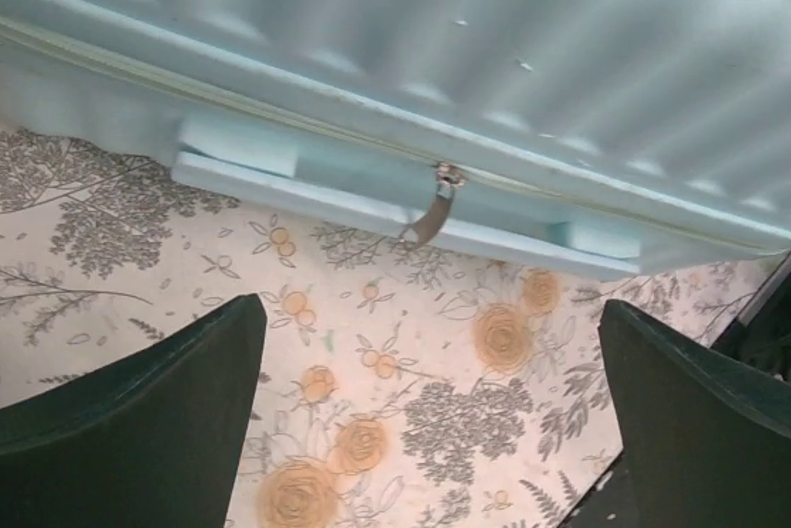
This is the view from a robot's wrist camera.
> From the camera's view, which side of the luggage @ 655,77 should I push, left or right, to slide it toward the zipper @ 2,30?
Right.
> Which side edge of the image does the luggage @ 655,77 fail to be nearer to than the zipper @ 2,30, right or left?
Left.
